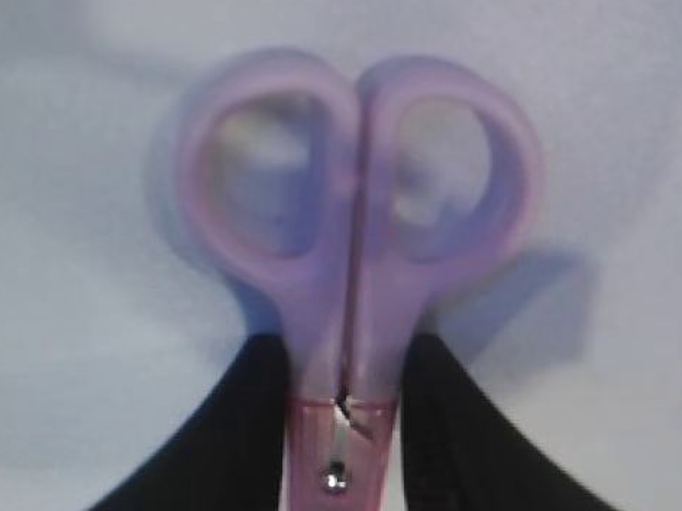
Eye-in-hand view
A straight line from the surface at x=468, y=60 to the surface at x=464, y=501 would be 57 millimeters long.
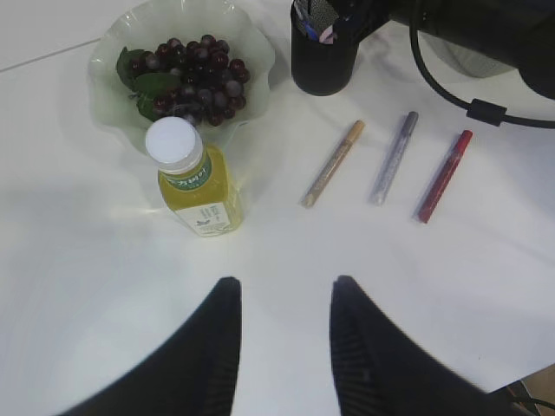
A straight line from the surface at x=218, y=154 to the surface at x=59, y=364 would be 289 millimeters long.
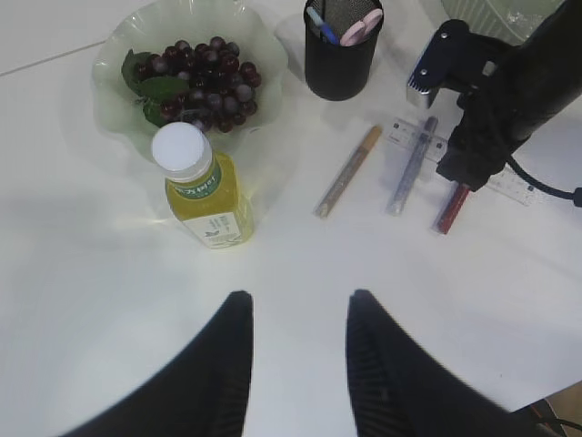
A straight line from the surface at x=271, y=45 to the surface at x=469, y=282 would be 343 millimeters long.
